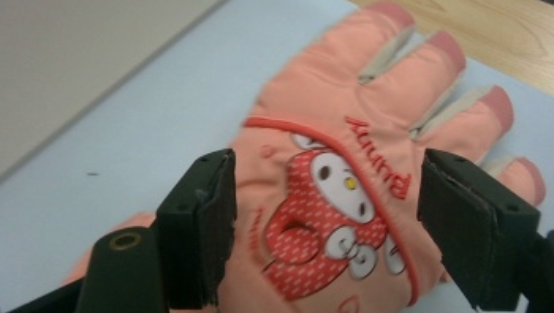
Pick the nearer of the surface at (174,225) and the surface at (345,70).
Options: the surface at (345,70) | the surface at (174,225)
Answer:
the surface at (174,225)
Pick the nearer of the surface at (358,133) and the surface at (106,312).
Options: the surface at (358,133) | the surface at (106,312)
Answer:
the surface at (106,312)
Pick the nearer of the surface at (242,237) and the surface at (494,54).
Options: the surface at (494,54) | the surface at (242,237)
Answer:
the surface at (242,237)
